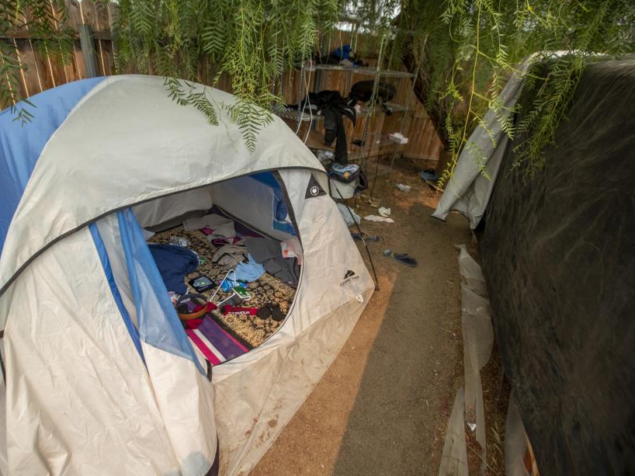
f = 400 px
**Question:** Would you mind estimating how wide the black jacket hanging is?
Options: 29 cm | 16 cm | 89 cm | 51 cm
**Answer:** 51 cm

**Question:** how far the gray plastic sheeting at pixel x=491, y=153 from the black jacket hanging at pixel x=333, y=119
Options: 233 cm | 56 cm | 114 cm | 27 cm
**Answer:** 114 cm

